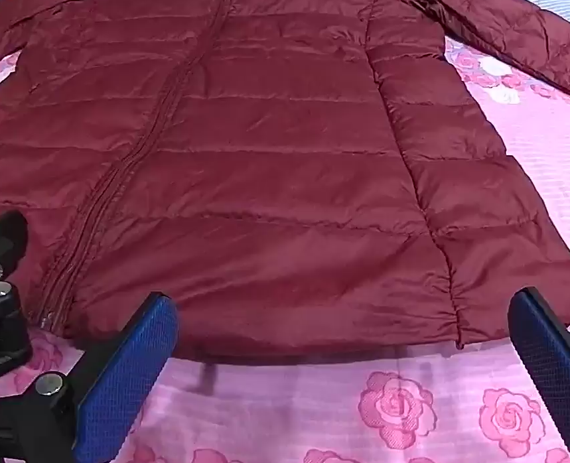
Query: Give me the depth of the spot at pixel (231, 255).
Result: 21.1 cm
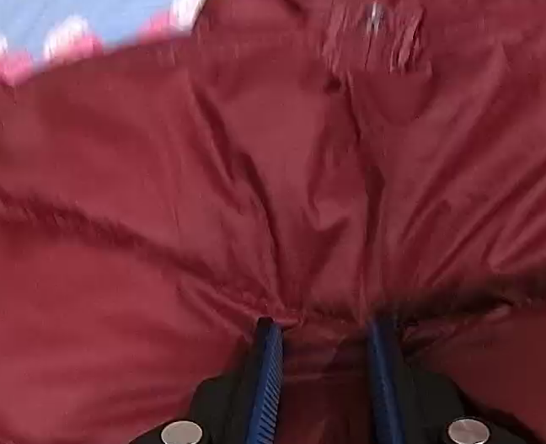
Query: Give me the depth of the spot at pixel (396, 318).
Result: 11.3 cm
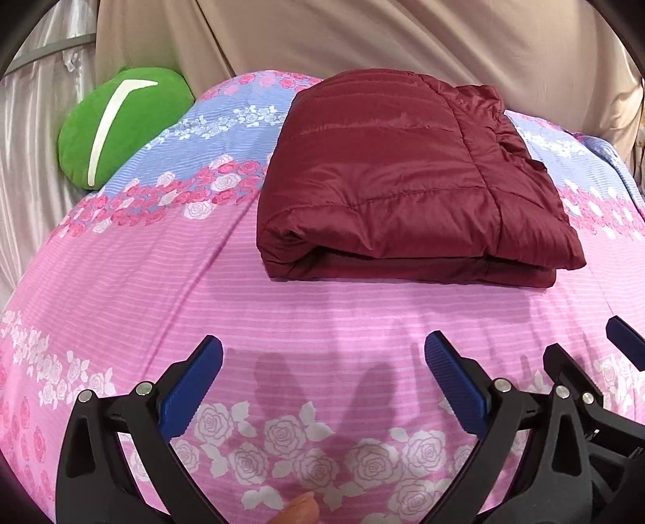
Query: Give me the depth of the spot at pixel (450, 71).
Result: 35.8 cm
